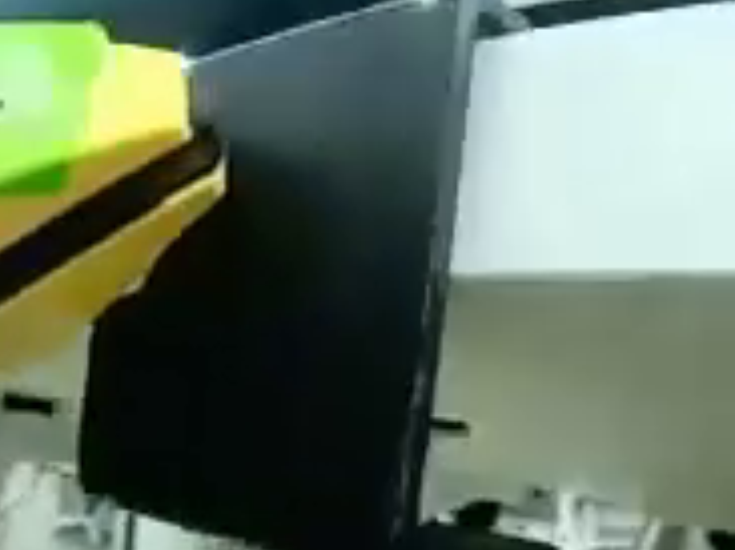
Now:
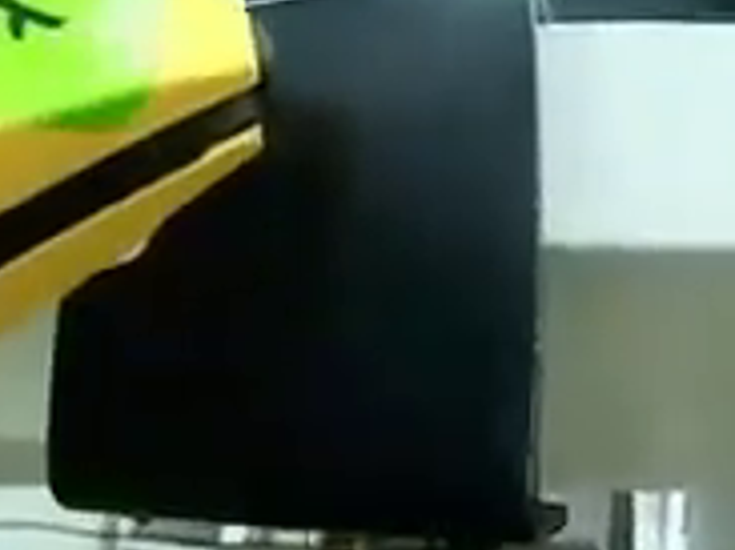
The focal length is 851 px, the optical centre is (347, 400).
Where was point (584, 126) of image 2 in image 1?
[506, 151]
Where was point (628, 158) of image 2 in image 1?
[545, 182]
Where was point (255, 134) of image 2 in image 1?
[216, 179]
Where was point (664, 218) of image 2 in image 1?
[568, 236]
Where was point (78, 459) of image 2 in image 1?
moved
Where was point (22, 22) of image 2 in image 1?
out of view
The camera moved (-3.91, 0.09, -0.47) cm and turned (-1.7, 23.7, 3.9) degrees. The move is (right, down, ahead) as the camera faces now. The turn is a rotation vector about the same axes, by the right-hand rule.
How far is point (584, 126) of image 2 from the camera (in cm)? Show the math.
Same point in image 1: (506, 151)
Lens distortion: too large to triangulate
Depth by eye ~ 7.3 cm
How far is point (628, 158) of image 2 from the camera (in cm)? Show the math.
Same point in image 1: (545, 182)
Lens distortion: too large to triangulate
Depth by eye ~ 7.2 cm
